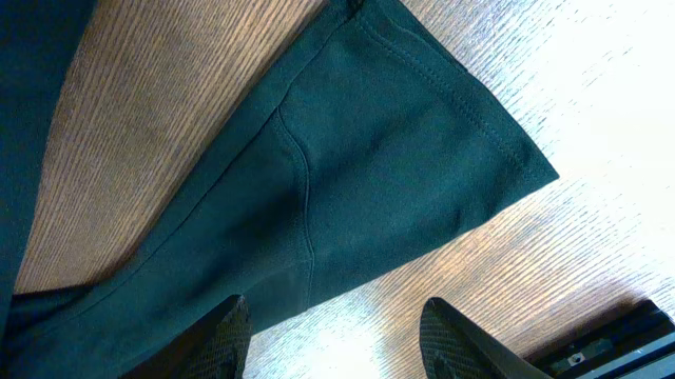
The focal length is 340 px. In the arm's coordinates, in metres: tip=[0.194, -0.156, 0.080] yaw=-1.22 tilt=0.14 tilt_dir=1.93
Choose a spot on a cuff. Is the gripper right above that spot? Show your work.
Cuff: at (423, 137)
Spot straight below the gripper: (359, 183)
Gap right in the image ≈ 0.030 m
Gap up in the image ≈ 0.025 m
Image right, in the arm's axes = (cos(yaw), sin(yaw)) = (cos(-1.22), sin(-1.22)) = (0.344, -0.939)
Image up, in the arm's axes = (-sin(yaw), cos(yaw)) = (0.939, 0.344)
Move = gap right * image right + gap up * image up = 0.030 * (0.344, -0.939) + 0.025 * (0.939, 0.344) = (0.034, -0.020) m
Target = tip + move = (0.194, -0.156) + (0.034, -0.020) = (0.228, -0.176) m
Distance to move = sqrt(0.034^2 + (-0.020)^2) = 0.039 m
Lined up (within 0.02 m)? 0.039 >= 0.02, so no
